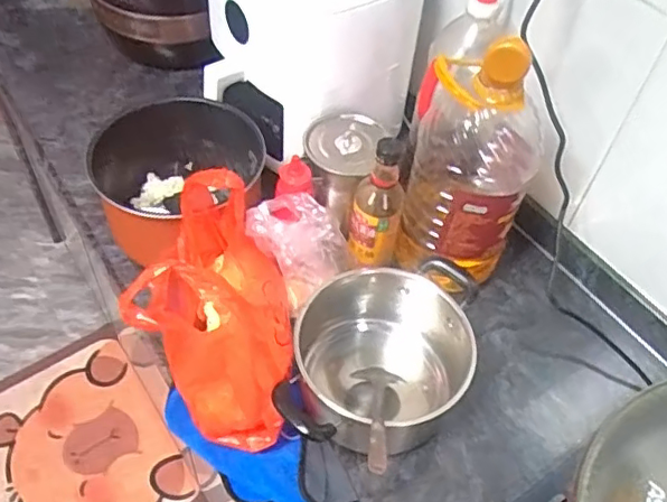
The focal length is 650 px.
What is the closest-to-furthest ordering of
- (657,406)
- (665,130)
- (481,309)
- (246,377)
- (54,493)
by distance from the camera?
(657,406) < (246,377) < (665,130) < (481,309) < (54,493)

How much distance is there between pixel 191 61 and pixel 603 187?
820 mm

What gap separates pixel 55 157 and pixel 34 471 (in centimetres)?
82.3

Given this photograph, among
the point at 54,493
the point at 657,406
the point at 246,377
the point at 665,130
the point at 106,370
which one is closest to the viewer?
the point at 657,406

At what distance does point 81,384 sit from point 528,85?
4.846 feet

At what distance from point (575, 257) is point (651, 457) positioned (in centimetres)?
40.6

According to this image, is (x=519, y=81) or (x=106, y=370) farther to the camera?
(x=106, y=370)

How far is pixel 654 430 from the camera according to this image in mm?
618

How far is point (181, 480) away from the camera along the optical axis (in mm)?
1582

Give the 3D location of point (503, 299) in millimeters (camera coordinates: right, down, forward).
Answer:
(249, 71, 951)

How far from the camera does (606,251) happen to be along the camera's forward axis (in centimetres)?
94.8

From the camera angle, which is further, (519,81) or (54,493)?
(54,493)

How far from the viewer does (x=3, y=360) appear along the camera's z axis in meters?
1.798

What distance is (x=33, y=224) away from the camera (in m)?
2.289

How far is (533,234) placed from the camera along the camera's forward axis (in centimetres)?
99.6

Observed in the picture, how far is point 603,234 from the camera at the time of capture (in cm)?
93.7

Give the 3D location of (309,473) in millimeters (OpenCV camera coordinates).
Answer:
(-28, 262, 765)

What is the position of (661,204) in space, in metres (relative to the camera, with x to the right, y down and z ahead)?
(0.438, -0.062, 0.865)

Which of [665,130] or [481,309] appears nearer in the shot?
[665,130]

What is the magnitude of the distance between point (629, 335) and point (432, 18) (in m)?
0.571

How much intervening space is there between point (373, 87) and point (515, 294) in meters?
0.394

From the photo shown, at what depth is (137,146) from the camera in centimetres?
101.2

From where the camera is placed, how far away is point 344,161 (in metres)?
0.933
